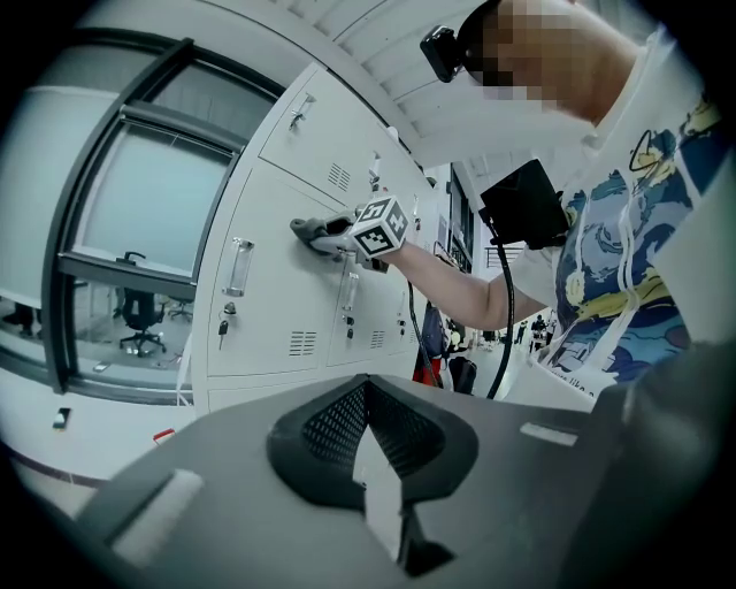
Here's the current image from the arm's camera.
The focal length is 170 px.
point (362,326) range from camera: 0.55m
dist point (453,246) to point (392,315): 3.44m
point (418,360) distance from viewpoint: 1.35m
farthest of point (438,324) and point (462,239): Point (462,239)
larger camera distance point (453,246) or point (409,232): Point (453,246)
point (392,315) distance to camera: 0.66m
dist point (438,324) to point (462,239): 3.46m
